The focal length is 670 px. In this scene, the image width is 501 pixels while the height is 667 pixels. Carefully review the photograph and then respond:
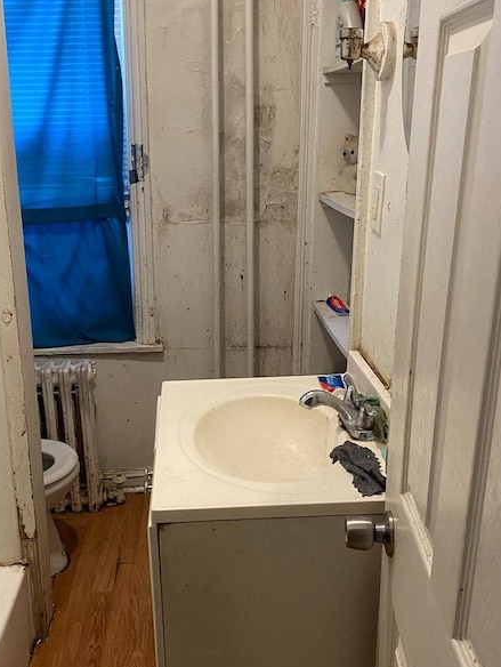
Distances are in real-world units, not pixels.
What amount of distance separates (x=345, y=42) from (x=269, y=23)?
0.97 metres

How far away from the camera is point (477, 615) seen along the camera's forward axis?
0.62 m

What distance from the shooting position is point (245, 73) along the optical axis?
2.39 m

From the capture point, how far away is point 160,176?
8.18 feet

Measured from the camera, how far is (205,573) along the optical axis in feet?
3.81

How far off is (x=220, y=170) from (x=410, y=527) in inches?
73.4

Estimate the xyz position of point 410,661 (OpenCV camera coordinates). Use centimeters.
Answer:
(21, 43, 86)

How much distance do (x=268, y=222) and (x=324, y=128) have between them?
0.47 m

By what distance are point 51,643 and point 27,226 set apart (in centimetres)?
145

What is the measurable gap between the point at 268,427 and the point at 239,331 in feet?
3.71

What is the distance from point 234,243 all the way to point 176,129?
0.47 meters

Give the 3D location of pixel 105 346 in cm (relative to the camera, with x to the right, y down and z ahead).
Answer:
(-58, 5, 265)

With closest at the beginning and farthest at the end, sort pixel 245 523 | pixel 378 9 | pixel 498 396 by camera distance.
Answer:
pixel 498 396 → pixel 245 523 → pixel 378 9

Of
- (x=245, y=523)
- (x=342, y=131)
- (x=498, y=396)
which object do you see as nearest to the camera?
(x=498, y=396)

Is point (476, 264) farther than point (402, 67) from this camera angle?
No

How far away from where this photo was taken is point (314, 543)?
1.16 metres

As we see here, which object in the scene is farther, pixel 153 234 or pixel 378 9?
pixel 153 234

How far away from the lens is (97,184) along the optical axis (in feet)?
8.11

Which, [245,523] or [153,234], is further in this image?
[153,234]

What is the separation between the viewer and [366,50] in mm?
1453

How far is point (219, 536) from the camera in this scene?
3.75 feet

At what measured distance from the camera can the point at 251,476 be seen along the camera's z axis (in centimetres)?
142

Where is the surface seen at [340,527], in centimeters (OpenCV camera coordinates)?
(16, 34, 116)
